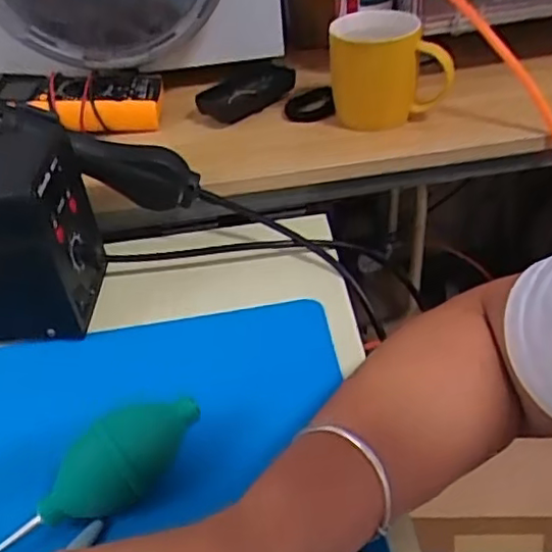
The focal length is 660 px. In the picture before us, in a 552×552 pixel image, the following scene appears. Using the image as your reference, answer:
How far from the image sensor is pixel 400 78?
0.63m

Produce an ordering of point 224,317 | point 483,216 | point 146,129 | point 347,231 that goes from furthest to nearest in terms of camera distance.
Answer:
point 483,216 > point 347,231 > point 146,129 > point 224,317

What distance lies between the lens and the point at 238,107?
691mm

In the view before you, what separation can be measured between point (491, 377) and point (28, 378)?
1.132 ft

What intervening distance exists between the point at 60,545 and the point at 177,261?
0.26m

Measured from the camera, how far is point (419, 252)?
1.18 meters

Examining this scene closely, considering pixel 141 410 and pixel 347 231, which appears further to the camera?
pixel 347 231

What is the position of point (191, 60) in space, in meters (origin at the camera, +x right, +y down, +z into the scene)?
(-0.094, -0.239, 0.740)

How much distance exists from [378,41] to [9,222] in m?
0.36

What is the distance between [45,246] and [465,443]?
0.32m

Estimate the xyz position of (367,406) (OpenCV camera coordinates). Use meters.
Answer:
(0.048, 0.069, 0.347)

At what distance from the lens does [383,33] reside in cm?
62.4

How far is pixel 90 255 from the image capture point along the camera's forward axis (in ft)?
1.74

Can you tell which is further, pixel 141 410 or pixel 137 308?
pixel 137 308

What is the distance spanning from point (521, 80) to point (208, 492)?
0.56 metres

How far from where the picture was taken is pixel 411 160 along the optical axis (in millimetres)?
610

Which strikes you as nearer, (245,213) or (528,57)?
(245,213)

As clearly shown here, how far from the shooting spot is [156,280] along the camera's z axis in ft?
1.90

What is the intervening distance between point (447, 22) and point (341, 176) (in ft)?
0.69

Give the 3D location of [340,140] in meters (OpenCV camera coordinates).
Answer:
(0.062, -0.130, 0.639)

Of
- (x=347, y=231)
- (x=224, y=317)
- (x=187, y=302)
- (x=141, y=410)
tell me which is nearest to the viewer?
(x=141, y=410)

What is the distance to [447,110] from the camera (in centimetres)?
66.0

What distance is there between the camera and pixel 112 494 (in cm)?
37.9
